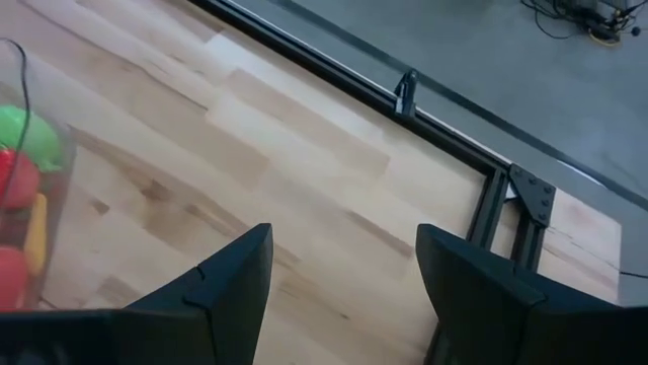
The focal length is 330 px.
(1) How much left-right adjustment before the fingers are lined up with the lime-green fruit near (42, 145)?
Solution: 10.6 in to the left.
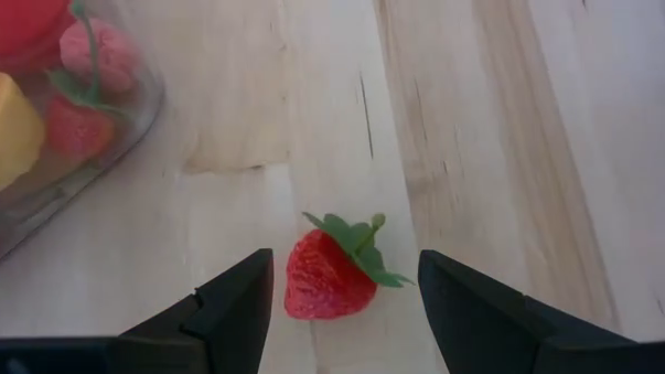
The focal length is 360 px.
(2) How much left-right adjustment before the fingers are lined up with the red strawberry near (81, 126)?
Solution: 3.6 in to the left.
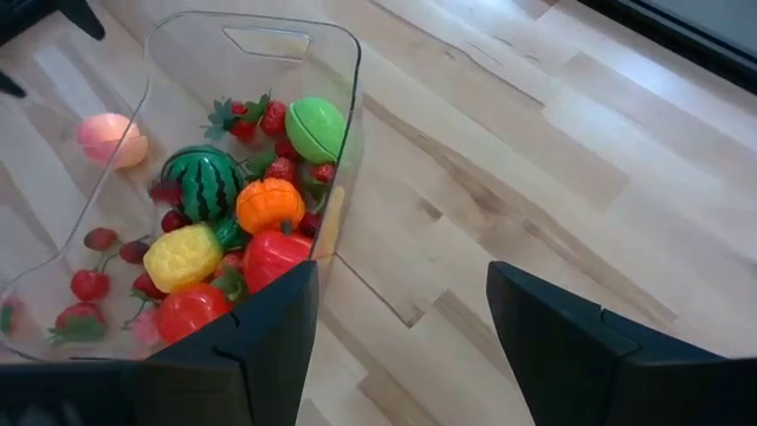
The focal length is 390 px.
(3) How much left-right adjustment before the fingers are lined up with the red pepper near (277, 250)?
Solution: 3.2 in to the left.
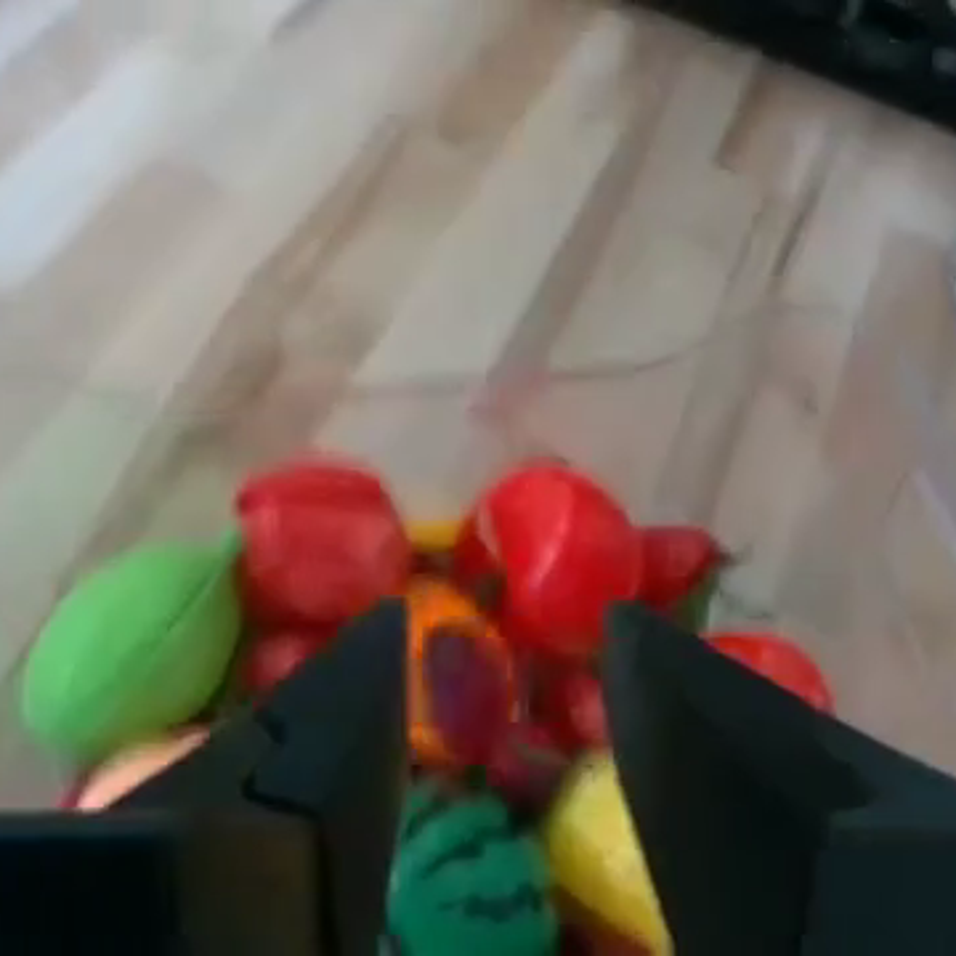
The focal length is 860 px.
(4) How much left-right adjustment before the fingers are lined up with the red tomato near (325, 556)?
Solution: 1.5 in to the left.
